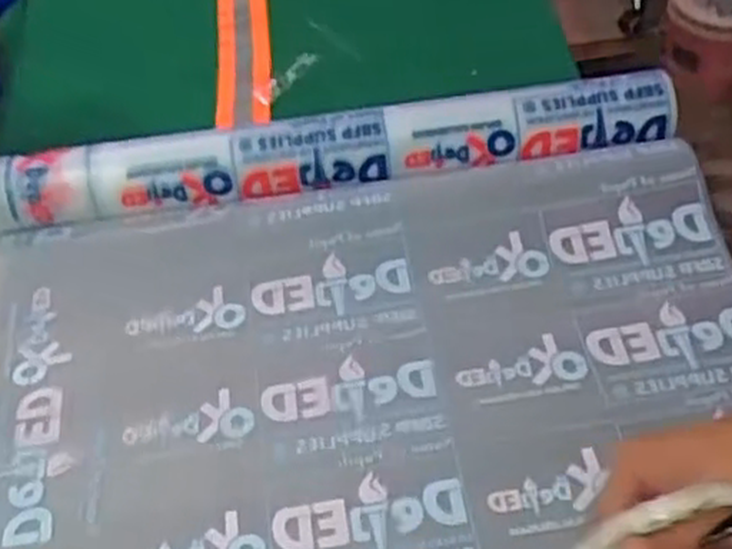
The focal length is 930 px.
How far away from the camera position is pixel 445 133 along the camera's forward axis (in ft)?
2.599

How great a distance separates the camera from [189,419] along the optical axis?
2.190ft

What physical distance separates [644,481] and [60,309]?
0.487 metres

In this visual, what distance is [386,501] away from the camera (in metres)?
0.612

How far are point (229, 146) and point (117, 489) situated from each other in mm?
301

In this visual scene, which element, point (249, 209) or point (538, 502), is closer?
point (538, 502)

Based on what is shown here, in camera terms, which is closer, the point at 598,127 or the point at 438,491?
the point at 438,491

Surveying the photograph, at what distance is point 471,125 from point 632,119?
139 millimetres

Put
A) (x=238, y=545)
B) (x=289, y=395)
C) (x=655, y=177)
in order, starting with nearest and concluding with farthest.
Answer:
(x=238, y=545)
(x=289, y=395)
(x=655, y=177)

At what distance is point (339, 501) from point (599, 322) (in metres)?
0.241

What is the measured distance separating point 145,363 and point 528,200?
333mm

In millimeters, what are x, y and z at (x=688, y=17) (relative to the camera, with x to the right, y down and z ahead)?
(693, -551, 2002)

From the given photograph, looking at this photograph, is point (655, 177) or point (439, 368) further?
point (655, 177)

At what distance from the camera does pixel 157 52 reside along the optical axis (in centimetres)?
130.9

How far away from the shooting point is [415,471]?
2.058ft

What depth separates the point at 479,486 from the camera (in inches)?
24.41

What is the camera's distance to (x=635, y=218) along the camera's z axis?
749 millimetres

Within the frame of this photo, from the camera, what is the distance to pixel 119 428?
0.670 m

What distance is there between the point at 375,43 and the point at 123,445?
71.3 centimetres

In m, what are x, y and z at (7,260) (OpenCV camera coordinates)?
(-0.299, -0.011, 0.777)

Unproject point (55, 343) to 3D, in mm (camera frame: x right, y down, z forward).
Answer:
(-242, 54, 724)

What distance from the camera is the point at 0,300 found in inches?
29.76

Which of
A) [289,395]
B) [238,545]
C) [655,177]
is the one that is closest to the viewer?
[238,545]
